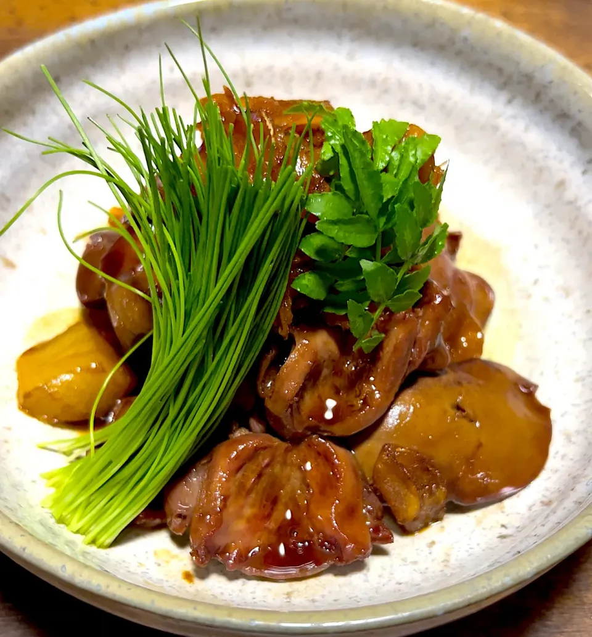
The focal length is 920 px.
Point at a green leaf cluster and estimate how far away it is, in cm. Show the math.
Location: (370, 222)
Edge pixels: (363, 348), (380, 121)
Size in the image = √((380 - 363)² + (348 - 121)²) = 228 px
Actual size ≈ 5.1 cm
Depth = focal length × actual size / size in the image = 920 × 5.1 / 228 = 20.6 cm
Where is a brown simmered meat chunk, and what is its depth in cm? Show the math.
Location: (276, 508)
Edge pixels: (165, 503), (382, 514)
Size in the image = √((382 - 165)² + (514 - 503)²) = 217 px
Actual size ≈ 4.9 cm
Depth = focal length × actual size / size in the image = 920 × 4.9 / 217 = 20.8 cm
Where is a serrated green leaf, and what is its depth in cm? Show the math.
Location: (364, 171)
Edge pixels: (351, 129), (377, 217)
Size in the image = √((377 - 351)² + (217 - 129)²) = 92 px
Actual size ≈ 2.0 cm
Depth = focal length × actual size / size in the image = 920 × 2.0 / 92 = 20.0 cm
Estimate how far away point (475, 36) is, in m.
0.273
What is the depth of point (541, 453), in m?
0.226
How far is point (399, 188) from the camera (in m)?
0.204
